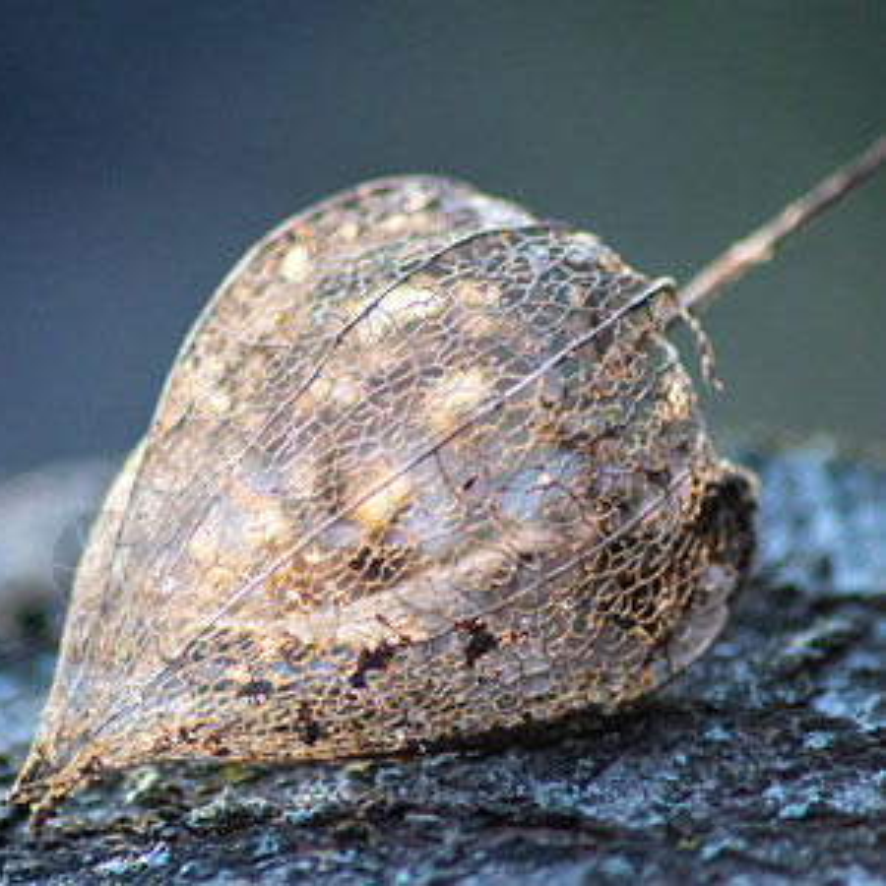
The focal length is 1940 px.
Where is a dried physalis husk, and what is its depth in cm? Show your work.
Position in the image: (397, 503)
Edges: (19, 781), (668, 349)
Size in the image = √((668 - 19)² + (781 - 349)²) = 780 px
Actual size ≈ 4.5 cm
Depth = focal length · actual size / size in the image = 1940 · 4.5 / 780 = 11.2 cm
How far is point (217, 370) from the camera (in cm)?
11.7
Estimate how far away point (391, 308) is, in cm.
11.4
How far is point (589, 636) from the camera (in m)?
0.11
